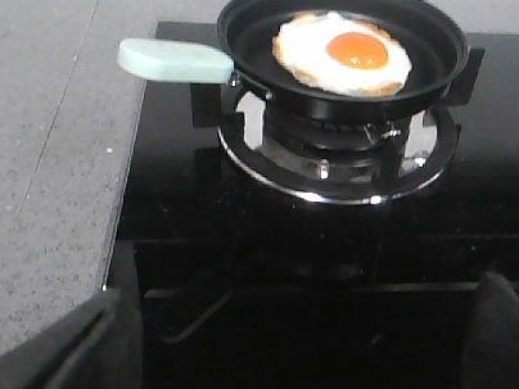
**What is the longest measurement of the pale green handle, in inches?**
2.5

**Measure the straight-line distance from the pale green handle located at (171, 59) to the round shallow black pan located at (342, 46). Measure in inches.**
5.5

